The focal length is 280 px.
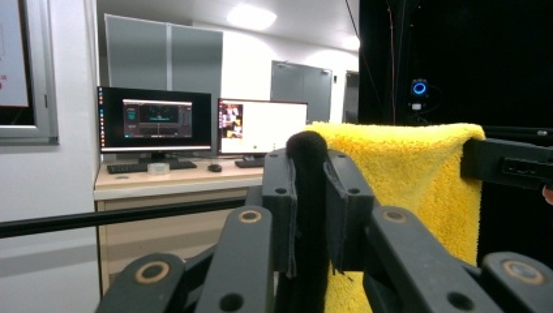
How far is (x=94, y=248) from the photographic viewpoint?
1.145 metres

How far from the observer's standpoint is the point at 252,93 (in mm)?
4469

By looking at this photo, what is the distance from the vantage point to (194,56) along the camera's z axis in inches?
70.46

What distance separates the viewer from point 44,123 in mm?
1002

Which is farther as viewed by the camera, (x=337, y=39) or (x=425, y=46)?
(x=337, y=39)

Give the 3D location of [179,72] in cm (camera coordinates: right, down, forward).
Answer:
(-59.9, -52.2, 175.8)

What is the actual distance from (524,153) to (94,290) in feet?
4.785

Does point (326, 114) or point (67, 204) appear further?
point (326, 114)

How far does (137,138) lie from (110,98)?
0.791ft

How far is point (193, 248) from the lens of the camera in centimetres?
139.5

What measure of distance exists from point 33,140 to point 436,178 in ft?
4.143

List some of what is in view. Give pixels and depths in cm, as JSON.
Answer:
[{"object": "cloth", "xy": [406, 171], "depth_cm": 14.8}]

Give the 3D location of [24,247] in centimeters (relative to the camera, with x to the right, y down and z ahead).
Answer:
(-92.6, 33.6, 103.3)

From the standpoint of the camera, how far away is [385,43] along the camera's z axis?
1.422m

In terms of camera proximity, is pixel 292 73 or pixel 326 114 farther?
pixel 326 114

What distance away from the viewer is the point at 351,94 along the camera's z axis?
562.8 cm

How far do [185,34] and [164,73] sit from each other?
0.277 meters

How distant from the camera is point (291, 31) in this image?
452.6cm
